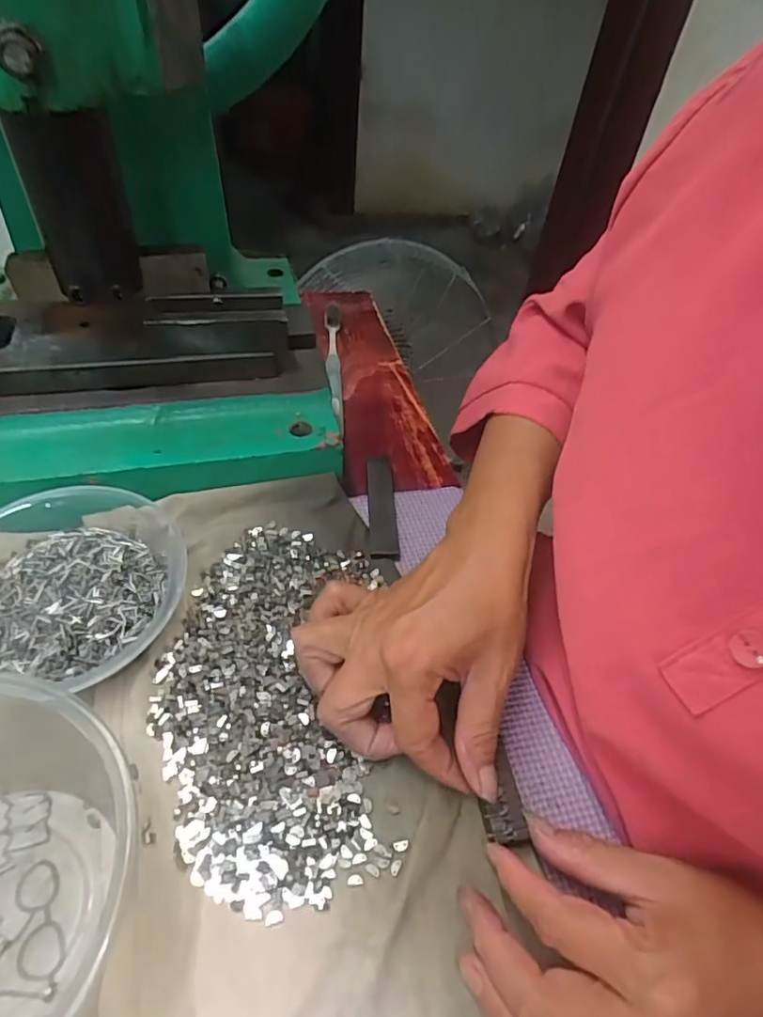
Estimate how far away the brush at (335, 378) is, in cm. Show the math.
Opposite edges: (336, 306), (341, 436)
Actual span across the line of sight ≈ 11.5 cm
Apparent span = √((341 - 336)² + (436 - 306)²) = 130 px
Focal length ≈ 570 px
Depth = focal length · actual span / apparent span = 570 · 11.5 / 130 = 50.4 cm
